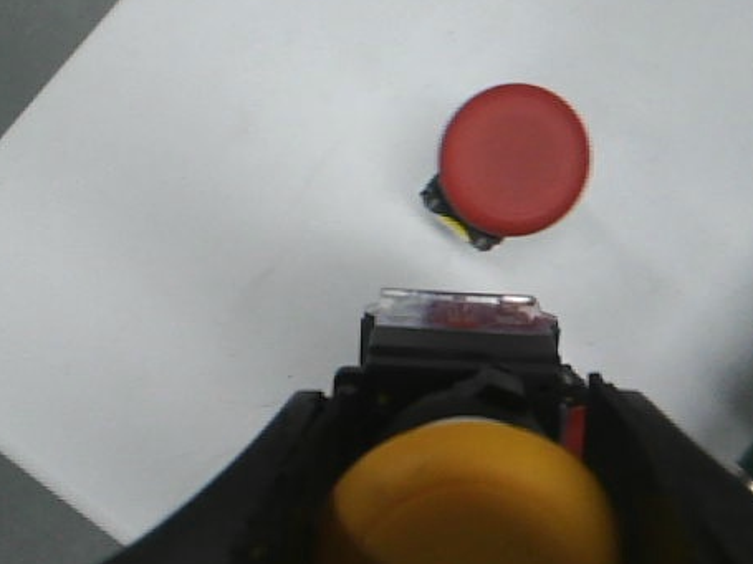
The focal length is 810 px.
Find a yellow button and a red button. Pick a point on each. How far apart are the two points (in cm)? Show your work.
Yellow button: pixel (469, 561), depth ~ 9.5 cm
Red button: pixel (513, 167), depth ~ 19.8 cm
Offset in the image plane ~ 5.9 cm
Depth offset = 19.8 - 9.5 = 10.3 cm
Distance = sqrt(offset in the image plane**2 + depth offset**2) = sqrt(5.9**2 + 10.3**2) = 11.9 cm
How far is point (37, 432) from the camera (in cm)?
26.4
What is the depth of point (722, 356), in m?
0.28
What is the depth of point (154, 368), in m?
0.27
